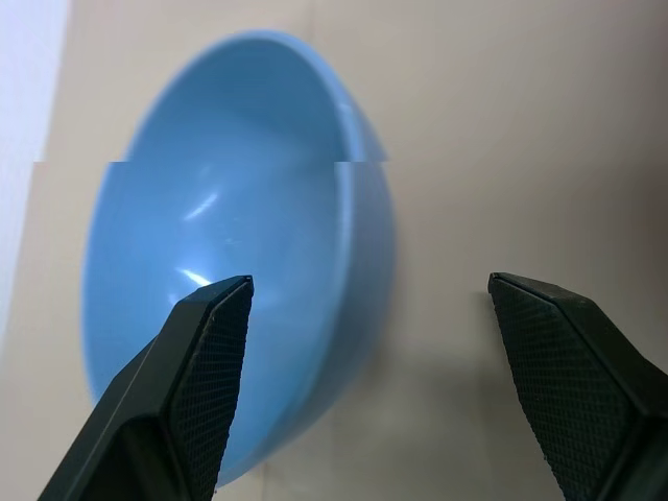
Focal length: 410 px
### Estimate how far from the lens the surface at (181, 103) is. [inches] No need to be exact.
The surface at (181, 103) sits about 7 inches away.

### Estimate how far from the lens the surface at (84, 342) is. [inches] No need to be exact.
The surface at (84, 342) sits about 6 inches away.

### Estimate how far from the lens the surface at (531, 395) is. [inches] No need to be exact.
The surface at (531, 395) sits about 3 inches away.

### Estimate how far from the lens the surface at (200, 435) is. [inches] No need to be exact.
The surface at (200, 435) sits about 3 inches away.

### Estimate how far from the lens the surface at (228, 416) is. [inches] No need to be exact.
The surface at (228, 416) sits about 3 inches away.

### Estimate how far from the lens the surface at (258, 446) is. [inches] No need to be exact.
The surface at (258, 446) sits about 4 inches away.

